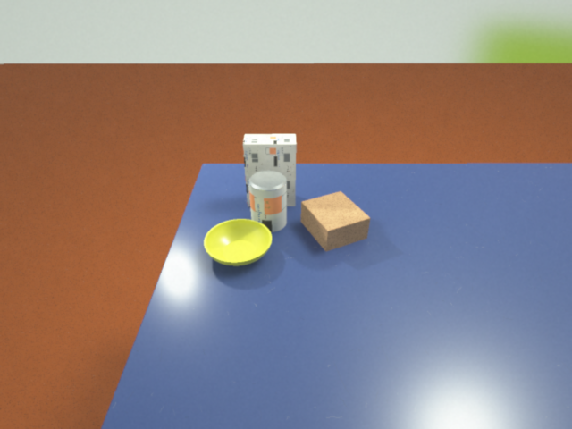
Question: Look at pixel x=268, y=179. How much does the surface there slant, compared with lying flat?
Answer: 0°

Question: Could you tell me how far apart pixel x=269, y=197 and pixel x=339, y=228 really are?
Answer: 144 mm

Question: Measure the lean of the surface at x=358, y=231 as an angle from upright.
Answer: 0°

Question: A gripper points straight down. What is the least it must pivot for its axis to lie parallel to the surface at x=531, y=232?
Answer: 90°

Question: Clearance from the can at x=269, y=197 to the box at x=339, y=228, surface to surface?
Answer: 31 mm

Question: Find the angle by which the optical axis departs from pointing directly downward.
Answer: 54°

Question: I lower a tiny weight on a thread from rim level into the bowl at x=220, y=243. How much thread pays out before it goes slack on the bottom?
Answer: 30 mm

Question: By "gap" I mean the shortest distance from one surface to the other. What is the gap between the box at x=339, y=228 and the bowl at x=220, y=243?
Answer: 88 mm

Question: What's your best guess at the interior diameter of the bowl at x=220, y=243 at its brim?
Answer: 120 mm

